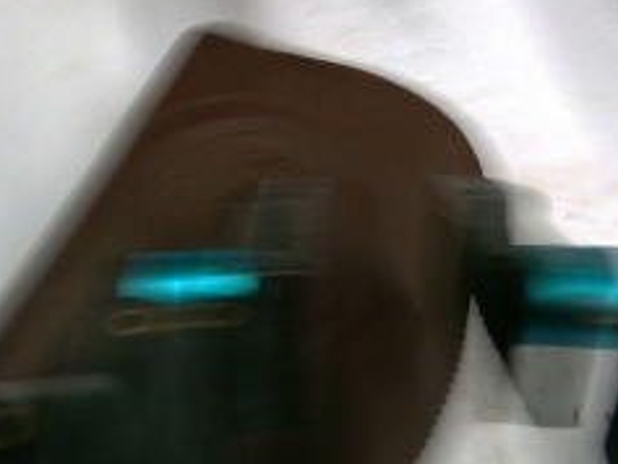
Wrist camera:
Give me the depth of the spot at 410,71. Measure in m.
0.182m
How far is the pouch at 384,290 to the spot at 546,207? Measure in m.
0.078m
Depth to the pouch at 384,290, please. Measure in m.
0.113m
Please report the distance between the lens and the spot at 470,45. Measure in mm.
193mm
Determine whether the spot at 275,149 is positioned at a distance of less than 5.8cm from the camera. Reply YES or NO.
NO
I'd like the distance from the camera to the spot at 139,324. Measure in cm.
7.2cm
